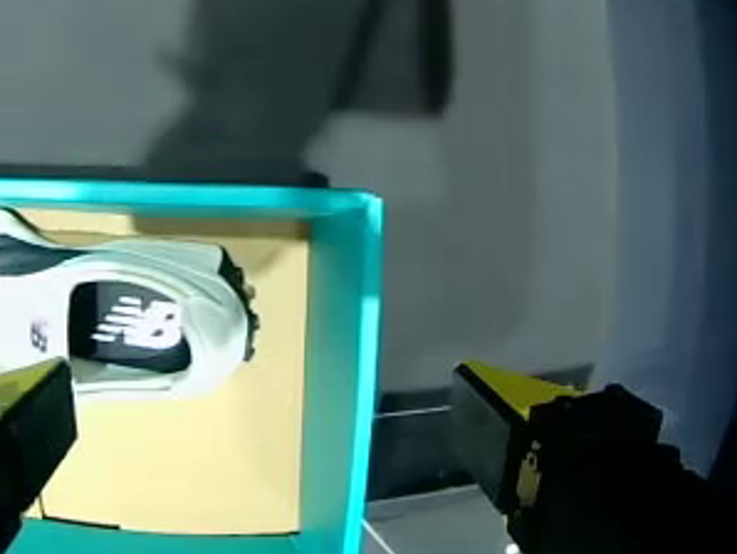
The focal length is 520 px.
The point at x=302, y=389 is how far from the camera (cm)? Return JSON. Answer: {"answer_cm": 38.5}
Which is closer: the point at x=300, y=396, the point at x=730, y=253? Return JSON. Answer: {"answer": "point at x=300, y=396"}
what is distance of the point at x=268, y=537 to the camera
In cm, please. Return JSON. Answer: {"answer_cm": 39.3}
nearer the camera? the point at x=713, y=107 or the point at x=382, y=70
Return JSON. Answer: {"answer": "point at x=382, y=70"}
